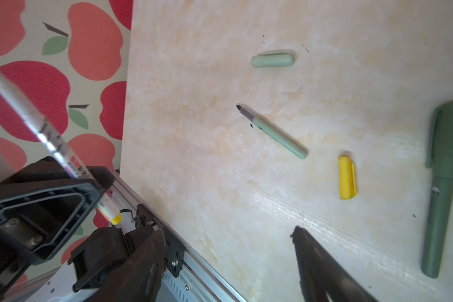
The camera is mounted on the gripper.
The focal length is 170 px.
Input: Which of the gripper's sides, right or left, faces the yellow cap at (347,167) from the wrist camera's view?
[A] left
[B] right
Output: B
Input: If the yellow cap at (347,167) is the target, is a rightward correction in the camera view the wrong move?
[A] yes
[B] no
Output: B
